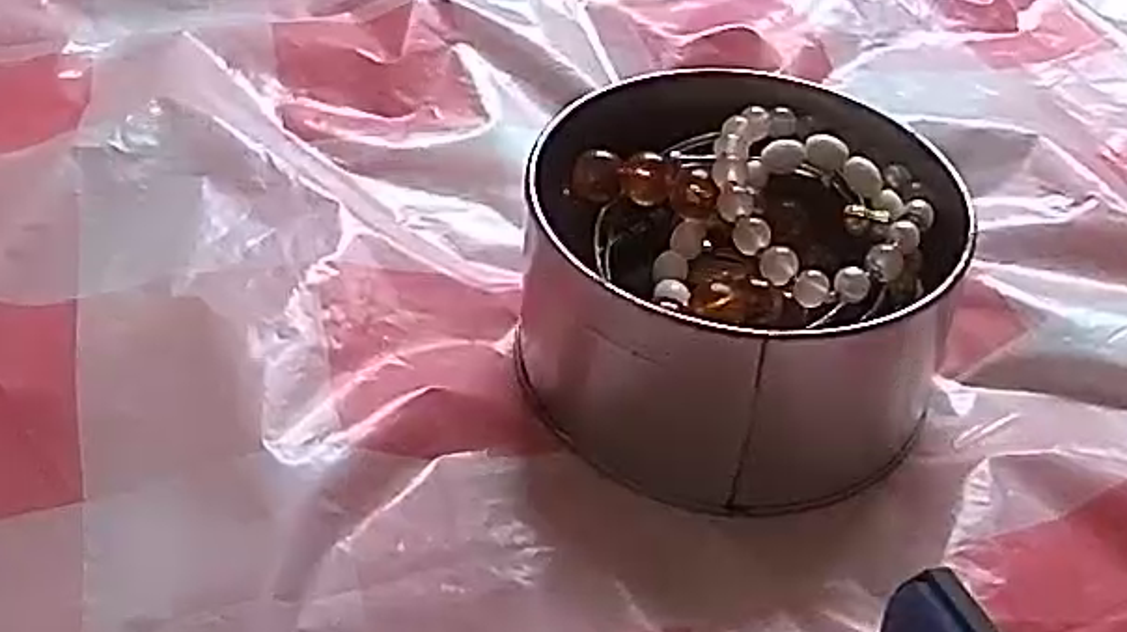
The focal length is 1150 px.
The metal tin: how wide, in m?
0.084 metres
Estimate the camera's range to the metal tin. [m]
0.206 metres
